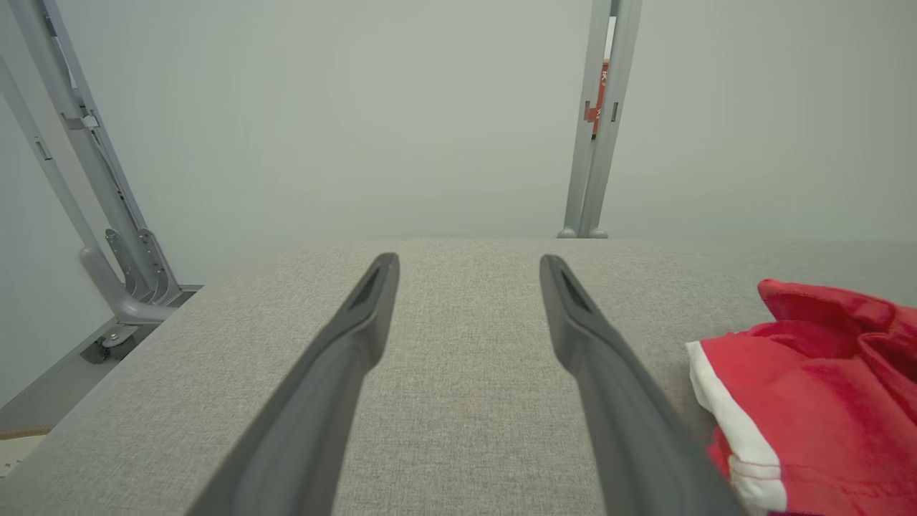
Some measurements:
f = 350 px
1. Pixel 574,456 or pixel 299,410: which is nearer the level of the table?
pixel 574,456
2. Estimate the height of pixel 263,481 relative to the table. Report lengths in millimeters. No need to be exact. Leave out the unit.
160
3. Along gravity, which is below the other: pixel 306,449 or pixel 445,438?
pixel 445,438
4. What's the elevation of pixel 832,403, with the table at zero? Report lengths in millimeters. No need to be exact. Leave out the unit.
52
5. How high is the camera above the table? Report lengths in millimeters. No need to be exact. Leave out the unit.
212
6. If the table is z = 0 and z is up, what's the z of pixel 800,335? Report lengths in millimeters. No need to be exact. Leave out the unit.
38
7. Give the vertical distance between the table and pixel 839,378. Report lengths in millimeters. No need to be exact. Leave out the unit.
53
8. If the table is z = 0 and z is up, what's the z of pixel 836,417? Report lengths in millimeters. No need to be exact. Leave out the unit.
53
